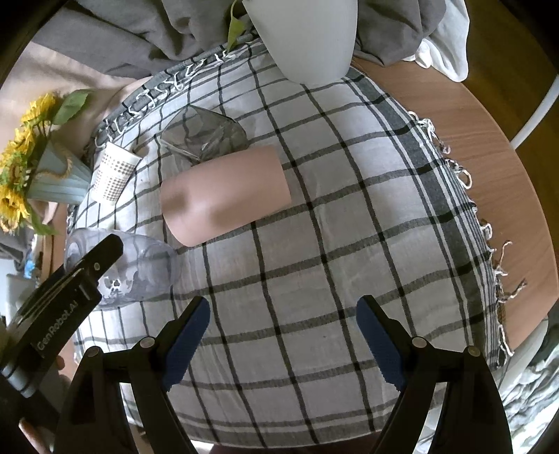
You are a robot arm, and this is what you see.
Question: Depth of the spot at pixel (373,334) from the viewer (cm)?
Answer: 8.4 cm

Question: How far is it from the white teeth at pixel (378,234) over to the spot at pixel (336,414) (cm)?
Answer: I can't spot any white teeth.

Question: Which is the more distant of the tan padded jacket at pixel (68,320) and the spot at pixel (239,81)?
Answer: I don't see a tan padded jacket.

